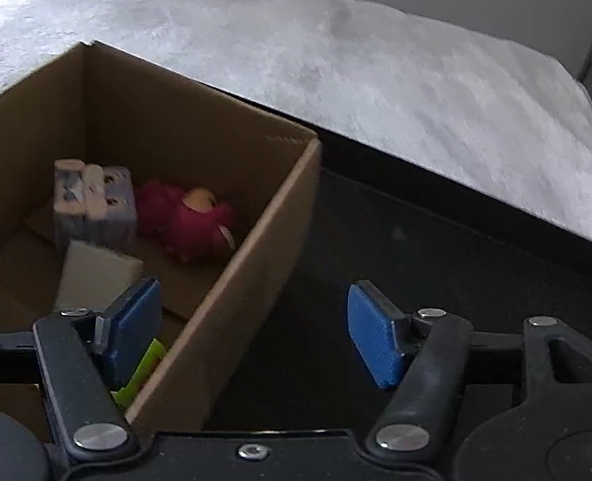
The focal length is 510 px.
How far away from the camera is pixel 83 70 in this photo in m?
0.244

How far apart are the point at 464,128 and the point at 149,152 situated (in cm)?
28.4

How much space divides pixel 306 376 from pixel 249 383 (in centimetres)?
2.7

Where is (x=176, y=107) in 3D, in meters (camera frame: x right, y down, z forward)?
(-0.059, -0.064, 0.241)

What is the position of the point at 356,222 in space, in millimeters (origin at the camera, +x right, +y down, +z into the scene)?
(37, -11, 317)

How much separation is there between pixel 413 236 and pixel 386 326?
0.222m

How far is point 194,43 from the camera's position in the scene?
1.499 feet

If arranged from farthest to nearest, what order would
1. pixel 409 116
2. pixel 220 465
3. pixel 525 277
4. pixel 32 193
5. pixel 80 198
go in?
pixel 409 116, pixel 525 277, pixel 32 193, pixel 80 198, pixel 220 465

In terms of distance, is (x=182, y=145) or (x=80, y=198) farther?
(x=182, y=145)

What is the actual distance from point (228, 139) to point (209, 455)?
0.200m

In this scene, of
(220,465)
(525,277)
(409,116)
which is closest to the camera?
(220,465)

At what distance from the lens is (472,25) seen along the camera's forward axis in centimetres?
134.6

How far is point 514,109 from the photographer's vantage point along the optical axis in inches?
18.31

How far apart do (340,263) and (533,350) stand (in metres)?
0.213

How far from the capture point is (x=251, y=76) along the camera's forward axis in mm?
430

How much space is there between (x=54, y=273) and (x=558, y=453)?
24.2cm

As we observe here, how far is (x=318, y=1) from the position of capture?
56.5 centimetres

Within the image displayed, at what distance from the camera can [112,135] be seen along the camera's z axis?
267 mm

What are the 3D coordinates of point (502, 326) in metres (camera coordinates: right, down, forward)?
(0.120, 0.053, 0.283)

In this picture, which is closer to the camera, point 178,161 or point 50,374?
point 50,374

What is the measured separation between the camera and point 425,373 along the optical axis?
7.7 centimetres

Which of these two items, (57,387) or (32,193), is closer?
(57,387)

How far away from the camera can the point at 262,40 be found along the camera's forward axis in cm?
48.2
